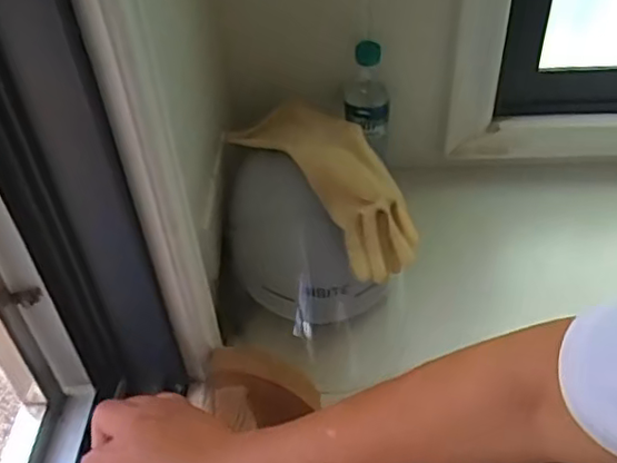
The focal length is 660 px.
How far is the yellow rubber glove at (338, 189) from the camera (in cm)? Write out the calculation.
Opposite edges: (271, 111), (413, 259)
Physical size ~ 23.4 cm
Size in pixels = sqrt((413 - 271)**2 + (259 - 111)**2) = 205 px
Depth = focal length * physical size / size in pixels = 660 * 23.4 / 205 = 75.3 cm
